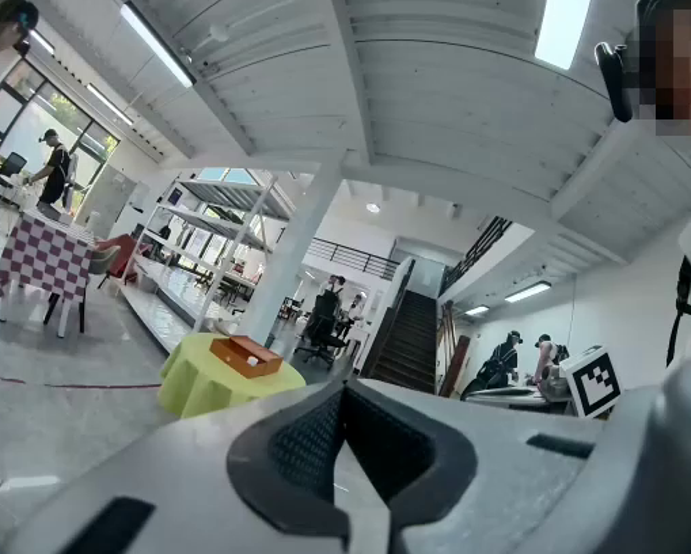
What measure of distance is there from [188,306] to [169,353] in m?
0.682

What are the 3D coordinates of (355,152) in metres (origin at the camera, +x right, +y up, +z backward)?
(0.119, 1.446, -2.207)

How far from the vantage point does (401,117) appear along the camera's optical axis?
62.88 inches

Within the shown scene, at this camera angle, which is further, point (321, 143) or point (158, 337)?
point (321, 143)

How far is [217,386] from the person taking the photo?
0.567m

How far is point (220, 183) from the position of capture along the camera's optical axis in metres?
1.921

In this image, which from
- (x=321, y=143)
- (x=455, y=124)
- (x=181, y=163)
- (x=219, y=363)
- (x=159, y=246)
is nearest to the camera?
(x=219, y=363)

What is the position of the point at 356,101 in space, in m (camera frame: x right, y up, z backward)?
(0.101, 1.437, -1.399)

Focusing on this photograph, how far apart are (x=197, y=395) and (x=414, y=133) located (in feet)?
7.910

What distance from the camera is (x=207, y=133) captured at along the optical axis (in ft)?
8.569

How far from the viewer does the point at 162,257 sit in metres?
4.710

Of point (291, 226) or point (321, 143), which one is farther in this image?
point (321, 143)

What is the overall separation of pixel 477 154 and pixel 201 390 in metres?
2.534

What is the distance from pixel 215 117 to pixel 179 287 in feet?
7.135

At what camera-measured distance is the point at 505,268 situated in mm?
2656

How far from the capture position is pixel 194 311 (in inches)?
59.06

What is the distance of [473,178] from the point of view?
6.070 ft

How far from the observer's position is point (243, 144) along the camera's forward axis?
2.499 m

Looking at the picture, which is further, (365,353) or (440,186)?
(365,353)

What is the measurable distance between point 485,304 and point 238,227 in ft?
16.997

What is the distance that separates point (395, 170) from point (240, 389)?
226.8 cm

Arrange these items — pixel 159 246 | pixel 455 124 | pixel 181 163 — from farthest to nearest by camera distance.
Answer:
pixel 159 246 → pixel 181 163 → pixel 455 124

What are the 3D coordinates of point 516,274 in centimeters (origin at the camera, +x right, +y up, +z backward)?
(300.6, 4.1, -308.4)
